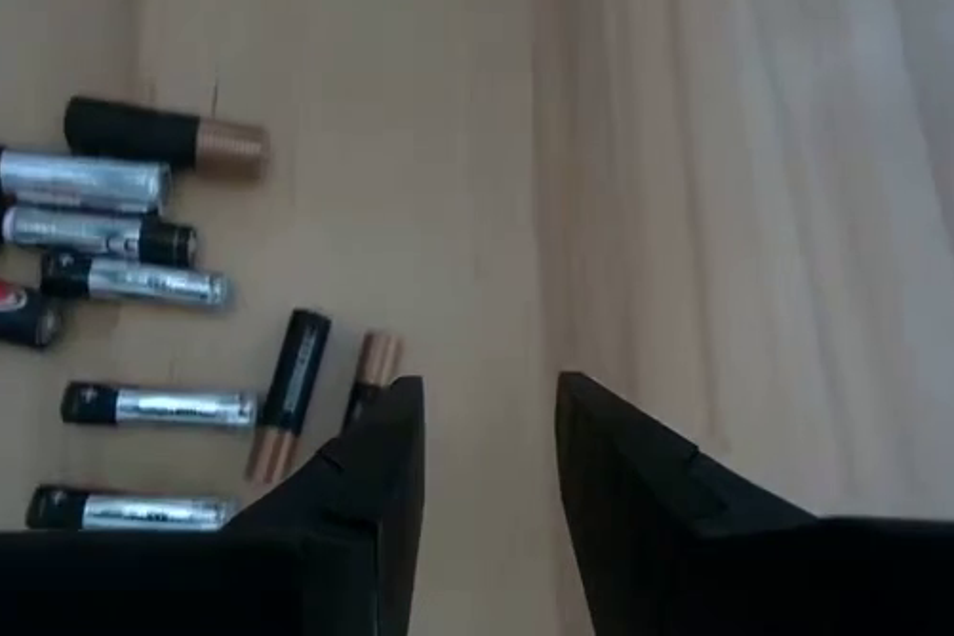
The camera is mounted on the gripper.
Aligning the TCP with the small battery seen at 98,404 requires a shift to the left.
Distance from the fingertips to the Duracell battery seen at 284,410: 5.7 cm.
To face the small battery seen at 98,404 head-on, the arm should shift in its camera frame down.
